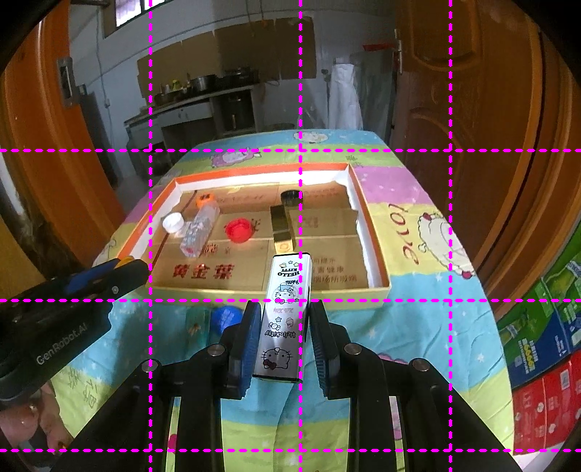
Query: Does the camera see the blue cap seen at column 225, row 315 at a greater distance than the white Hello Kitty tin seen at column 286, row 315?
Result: yes
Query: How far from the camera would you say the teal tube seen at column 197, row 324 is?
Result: Roughly 18.1 cm.
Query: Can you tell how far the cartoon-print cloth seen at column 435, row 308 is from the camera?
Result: It's 17.7 cm away.
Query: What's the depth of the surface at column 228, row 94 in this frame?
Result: 140.5 cm or so.
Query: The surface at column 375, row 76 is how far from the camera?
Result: The depth is 123.4 cm.
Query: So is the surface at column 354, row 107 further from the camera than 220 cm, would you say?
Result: no
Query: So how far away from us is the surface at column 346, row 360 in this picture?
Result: Its depth is about 7.5 cm.
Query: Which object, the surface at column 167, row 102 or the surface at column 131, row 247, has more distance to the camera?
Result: My answer is the surface at column 167, row 102.
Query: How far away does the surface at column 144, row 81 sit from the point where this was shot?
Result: Close to 150.0 cm.
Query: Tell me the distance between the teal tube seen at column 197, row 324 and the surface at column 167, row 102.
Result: My estimate is 196.7 cm.
